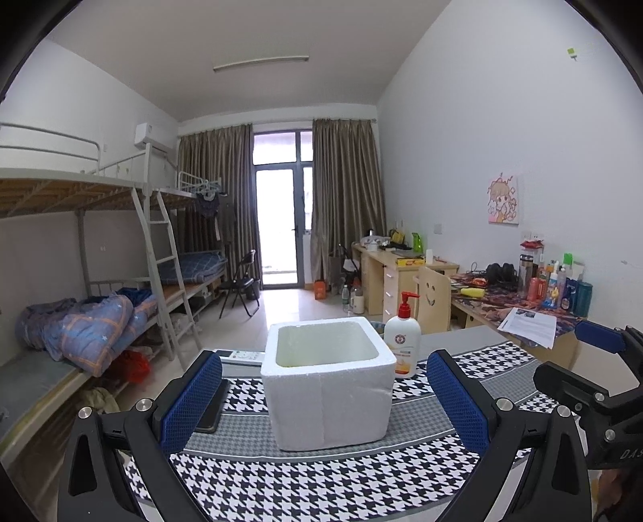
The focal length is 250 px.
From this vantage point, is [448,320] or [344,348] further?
[448,320]

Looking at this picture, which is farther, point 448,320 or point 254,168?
point 254,168

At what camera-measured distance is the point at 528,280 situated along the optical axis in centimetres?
90.4

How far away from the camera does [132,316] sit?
1291mm

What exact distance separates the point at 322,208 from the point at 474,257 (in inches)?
97.41

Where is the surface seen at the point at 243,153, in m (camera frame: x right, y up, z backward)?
(-1.251, 1.960, -3.337)

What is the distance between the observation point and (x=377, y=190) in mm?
3566

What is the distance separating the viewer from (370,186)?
356.1 centimetres

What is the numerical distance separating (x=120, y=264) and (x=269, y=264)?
2300 mm

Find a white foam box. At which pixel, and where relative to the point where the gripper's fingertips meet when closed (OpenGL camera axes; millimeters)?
(328,379), offset (5, -88, -158)

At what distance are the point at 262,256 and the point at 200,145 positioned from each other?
7.141ft

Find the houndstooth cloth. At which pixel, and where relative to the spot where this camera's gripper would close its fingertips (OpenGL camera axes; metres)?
[322,478], offset (-0.002, -0.246, -0.138)

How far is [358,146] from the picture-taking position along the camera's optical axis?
3.44 meters

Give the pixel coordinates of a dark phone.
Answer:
(210, 408)

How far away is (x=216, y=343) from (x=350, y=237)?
8.084 ft

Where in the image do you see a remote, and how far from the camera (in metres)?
(242, 354), 0.589 metres

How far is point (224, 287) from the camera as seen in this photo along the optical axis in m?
2.88

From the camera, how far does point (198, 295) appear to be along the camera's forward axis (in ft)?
9.49

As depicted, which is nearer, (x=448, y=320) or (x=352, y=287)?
(x=448, y=320)

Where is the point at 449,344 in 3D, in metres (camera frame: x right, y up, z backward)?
(0.358, -0.183, -0.625)

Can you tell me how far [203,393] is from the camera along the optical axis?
8.7 cm
